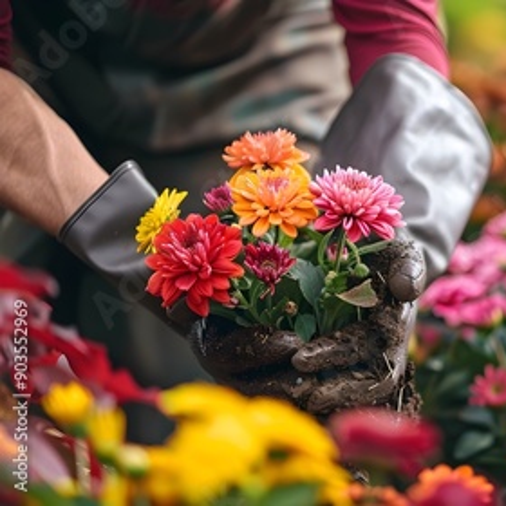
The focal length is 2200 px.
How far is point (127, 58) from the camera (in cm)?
208.0
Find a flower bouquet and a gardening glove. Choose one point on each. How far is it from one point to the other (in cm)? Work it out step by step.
Flower bouquet: at (273, 241), depth ≈ 167.0 cm
Gardening glove: at (434, 217), depth ≈ 181.6 cm
Offset in the image plane ≈ 12.2 cm
Depth offset = 181.6 - 167.0 = 14.6 cm
Distance = sqrt(offset in the image plane^2 + depth offset^2) = sqrt(12.2^2 + 14.6^2) = 19.0 cm
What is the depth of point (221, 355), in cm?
167.2
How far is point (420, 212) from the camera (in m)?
1.806
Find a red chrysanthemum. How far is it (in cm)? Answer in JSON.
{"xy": [384, 440], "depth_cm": 130.0}
